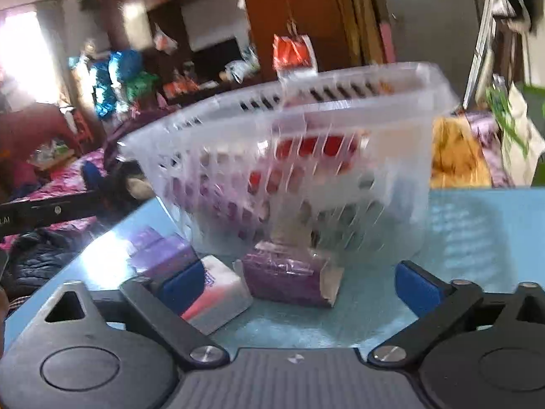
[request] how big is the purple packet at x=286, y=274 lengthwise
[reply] 7.6 cm, roughly.
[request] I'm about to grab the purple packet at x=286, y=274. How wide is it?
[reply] Best guess: 4.0 cm.
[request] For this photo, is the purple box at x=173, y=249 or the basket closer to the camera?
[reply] The basket, by the look of it.
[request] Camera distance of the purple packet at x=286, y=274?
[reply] Around 20.1 cm.
